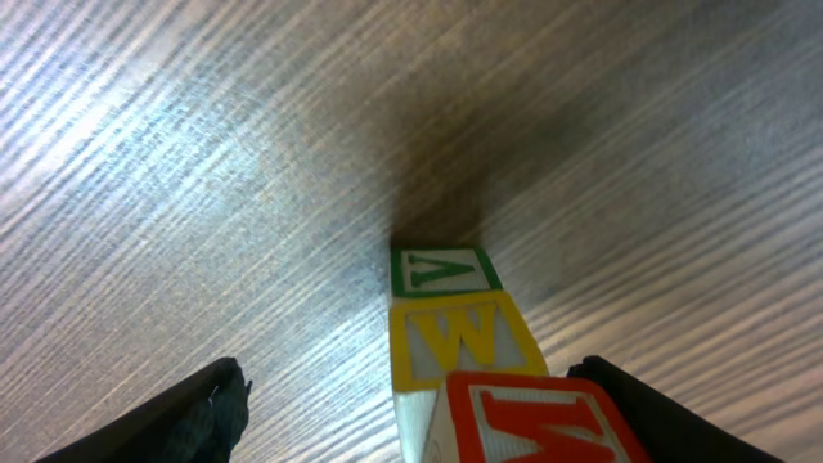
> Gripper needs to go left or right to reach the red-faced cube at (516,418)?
Right
